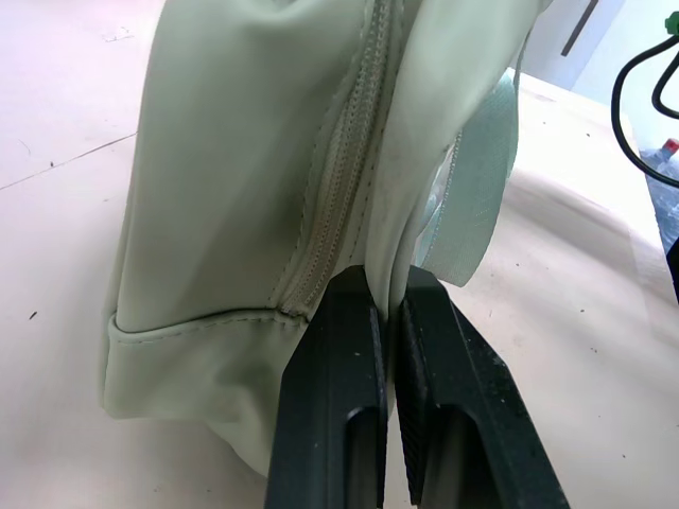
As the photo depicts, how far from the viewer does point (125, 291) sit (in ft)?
0.299

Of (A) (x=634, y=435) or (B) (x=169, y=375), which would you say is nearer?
(B) (x=169, y=375)

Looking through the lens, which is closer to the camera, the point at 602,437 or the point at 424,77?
the point at 424,77

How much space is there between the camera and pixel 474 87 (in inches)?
2.59

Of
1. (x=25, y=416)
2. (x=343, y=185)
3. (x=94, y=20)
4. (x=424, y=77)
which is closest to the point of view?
(x=424, y=77)

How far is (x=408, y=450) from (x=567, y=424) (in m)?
0.162

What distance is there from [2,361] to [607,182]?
49.5cm

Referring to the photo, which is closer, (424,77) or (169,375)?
(424,77)

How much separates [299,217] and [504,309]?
0.182m

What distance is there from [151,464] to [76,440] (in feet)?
0.085

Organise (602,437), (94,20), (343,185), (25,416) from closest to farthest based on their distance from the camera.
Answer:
(343,185)
(25,416)
(602,437)
(94,20)

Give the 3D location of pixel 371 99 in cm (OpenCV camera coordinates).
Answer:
(0.6, -2.9, 7.9)

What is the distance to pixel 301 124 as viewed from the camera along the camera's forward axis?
83 millimetres

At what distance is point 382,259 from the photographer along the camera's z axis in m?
0.074

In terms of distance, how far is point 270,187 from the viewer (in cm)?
8.7

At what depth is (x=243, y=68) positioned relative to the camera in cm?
7.4

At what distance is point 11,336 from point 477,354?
0.559 feet

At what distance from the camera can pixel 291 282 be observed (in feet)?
0.337

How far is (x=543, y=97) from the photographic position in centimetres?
61.2

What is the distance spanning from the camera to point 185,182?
80 millimetres

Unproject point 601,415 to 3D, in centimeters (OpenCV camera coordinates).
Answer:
(12.7, 7.9, 20.0)

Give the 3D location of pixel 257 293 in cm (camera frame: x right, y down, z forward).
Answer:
(-2.0, 1.0, 10.2)
